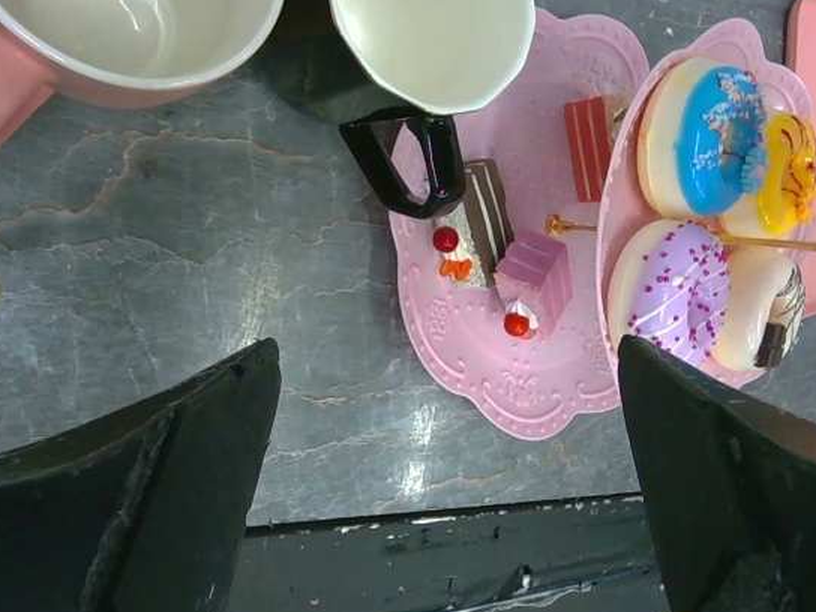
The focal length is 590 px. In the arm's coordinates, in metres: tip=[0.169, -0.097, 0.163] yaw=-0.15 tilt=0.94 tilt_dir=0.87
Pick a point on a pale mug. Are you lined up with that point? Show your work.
Pale mug: at (107, 11)
Where the gripper would land if lowered vertically: (256, 289)
Gap right in the image ≈ -0.057 m
Gap up in the image ≈ 0.114 m
Image right, in the arm's axes = (cos(yaw), sin(yaw)) = (cos(-0.15), sin(-0.15)) = (0.989, -0.149)
Image up, in the arm's axes = (-sin(yaw), cos(yaw)) = (0.149, 0.989)
Move = gap right × image right + gap up × image up = -0.057 × (0.989, -0.149) + 0.114 × (0.149, 0.989) = (-0.039, 0.121) m
New position = tip + move = (0.169, -0.097) + (-0.039, 0.121) = (0.130, 0.024) m
Length of the move = √((-0.039)² + 0.121²) = 0.127 m
Lined up (within 0.02 m)? 0.127 ≥ 0.02, so no
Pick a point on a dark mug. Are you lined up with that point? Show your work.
Dark mug: at (434, 131)
Where the gripper would land if lowered vertically: (256, 289)
Gap right in the image ≈ 0.034 m
Gap up in the image ≈ 0.064 m
Image right, in the arm's axes = (cos(yaw), sin(yaw)) = (cos(-0.15), sin(-0.15)) = (0.989, -0.149)
Image up, in the arm's axes = (-sin(yaw), cos(yaw)) = (0.149, 0.989)
Move = gap right × image right + gap up × image up = 0.034 × (0.989, -0.149) + 0.064 × (0.149, 0.989) = (0.043, 0.058) m
New position = tip + move = (0.169, -0.097) + (0.043, 0.058) = (0.212, -0.039) m
Length of the move = √(0.043² + 0.058²) = 0.072 m
Lined up (within 0.02 m)? 0.072 ≥ 0.02, so no
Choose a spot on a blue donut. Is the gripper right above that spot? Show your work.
Blue donut: at (720, 153)
Where the gripper would land if lowered vertically: (256, 289)
Gap right in the image ≈ 0.146 m
Gap up in the image ≈ 0.059 m
Image right, in the arm's axes = (cos(yaw), sin(yaw)) = (cos(-0.15), sin(-0.15)) = (0.989, -0.149)
Image up, in the arm's axes = (-sin(yaw), cos(yaw)) = (0.149, 0.989)
Move = gap right × image right + gap up × image up = 0.146 × (0.989, -0.149) + 0.059 × (0.149, 0.989) = (0.153, 0.037) m
New position = tip + move = (0.169, -0.097) + (0.153, 0.037) = (0.322, -0.060) m
Length of the move = √(0.153² + 0.037²) = 0.157 m
Lined up (within 0.02 m)? 0.157 ≥ 0.02, so no
